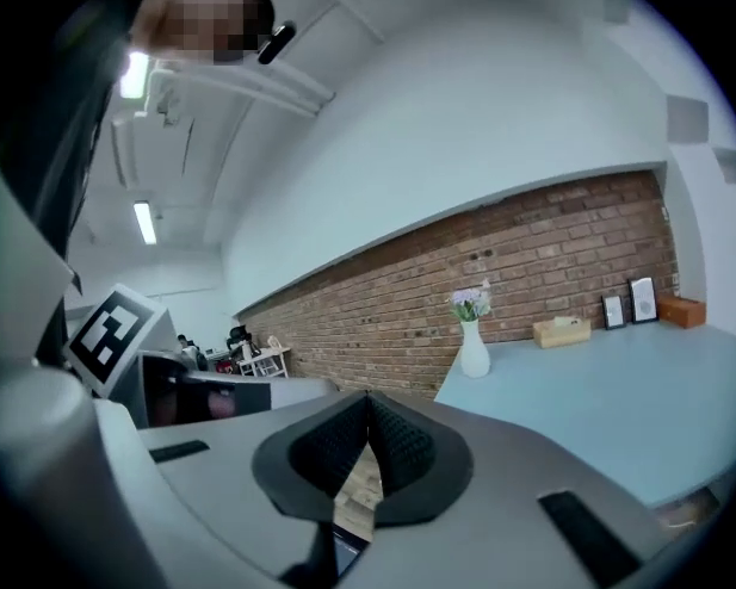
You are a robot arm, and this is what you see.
The z-distance from the camera to the spot at pixel (333, 163) is one hundred eleven centimetres.
Between the spot at pixel (222, 285) and the vase at (475, 352), the object deeper in the scene is the spot at pixel (222, 285).
Of the spot at pixel (464, 374) and the spot at pixel (379, 384), the one sitting further away is the spot at pixel (379, 384).
From the camera's viewpoint, the closer of the spot at pixel (507, 359) and the spot at pixel (226, 310) is the spot at pixel (507, 359).
From where the picture was taken, the spot at pixel (457, 235) is about eighty-five centimetres away.
The direct distance between the vase at (475, 352) and the spot at pixel (457, 235) works out to fifty-nine centimetres.
